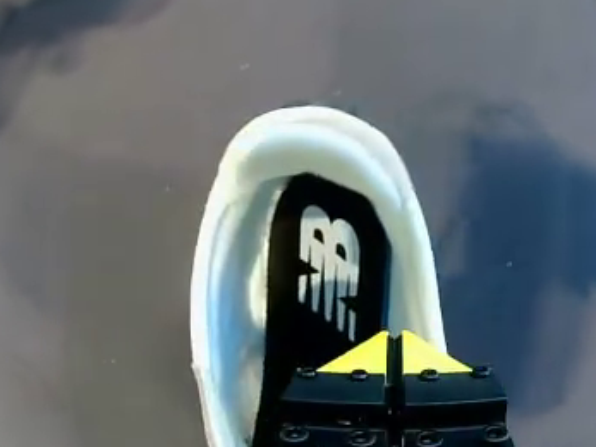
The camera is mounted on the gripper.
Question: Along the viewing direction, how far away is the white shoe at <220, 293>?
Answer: 12.4 centimeters

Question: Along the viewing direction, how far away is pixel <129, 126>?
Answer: 21.3 centimeters

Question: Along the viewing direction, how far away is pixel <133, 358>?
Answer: 20.8 centimeters

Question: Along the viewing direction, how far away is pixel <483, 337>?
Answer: 19.1 centimeters

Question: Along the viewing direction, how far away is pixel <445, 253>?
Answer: 19.5 centimeters

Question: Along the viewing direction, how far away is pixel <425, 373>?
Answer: 8.0 centimeters

